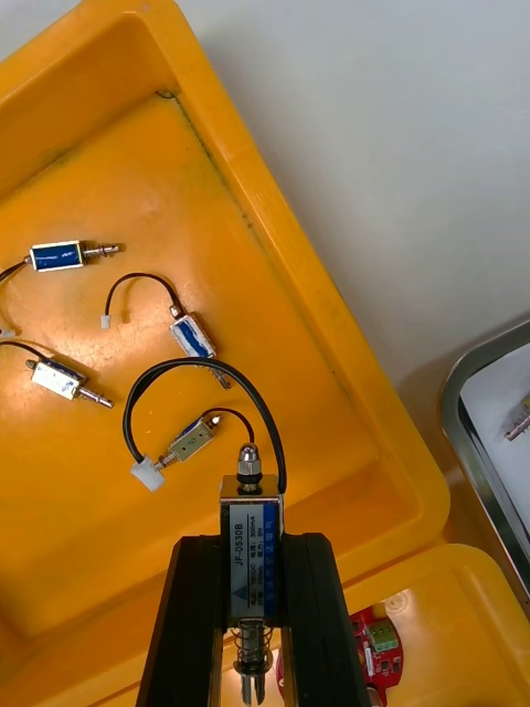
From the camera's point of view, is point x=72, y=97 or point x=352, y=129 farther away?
point x=352, y=129

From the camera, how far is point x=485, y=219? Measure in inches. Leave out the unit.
10.3

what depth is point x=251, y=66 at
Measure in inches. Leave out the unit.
10.1

